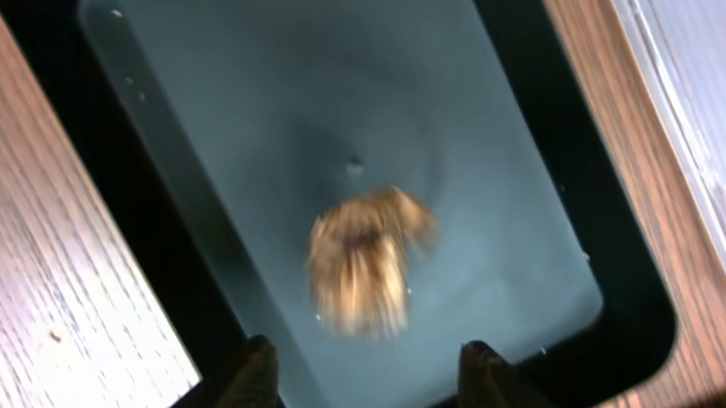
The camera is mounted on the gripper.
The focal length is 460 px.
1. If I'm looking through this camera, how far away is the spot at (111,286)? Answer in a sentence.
The camera sees the spot at (111,286) at a depth of 219 mm.
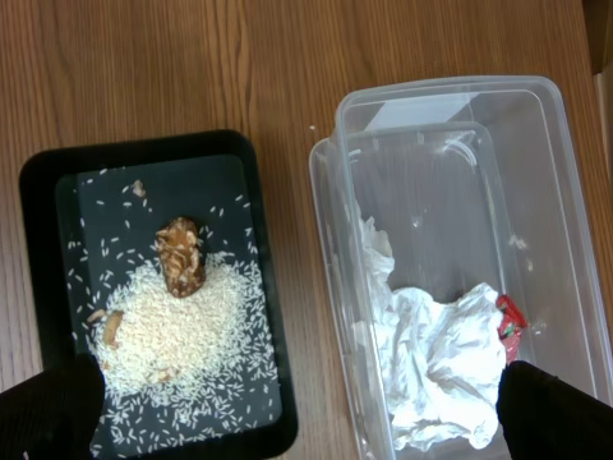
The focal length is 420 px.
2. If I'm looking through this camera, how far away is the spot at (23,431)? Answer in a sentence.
The camera sees the spot at (23,431) at a depth of 69 mm.
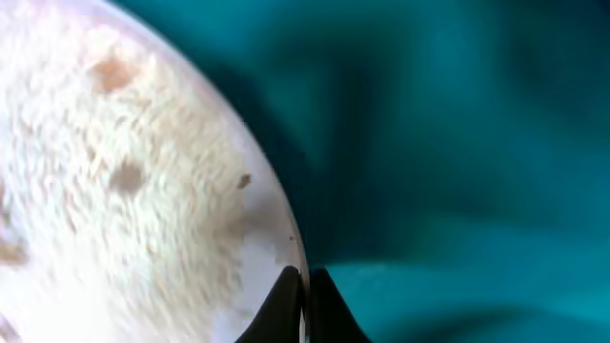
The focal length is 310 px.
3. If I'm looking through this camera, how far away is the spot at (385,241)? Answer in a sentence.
The camera sees the spot at (385,241) at a depth of 98 mm.
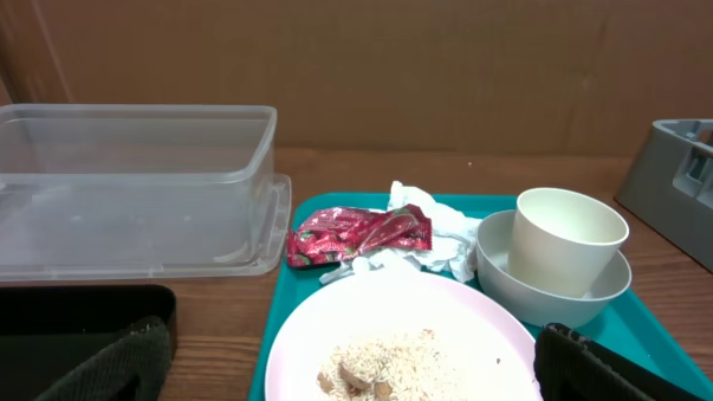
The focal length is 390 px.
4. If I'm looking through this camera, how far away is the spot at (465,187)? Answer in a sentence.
The camera sees the spot at (465,187) at a depth of 510 mm.
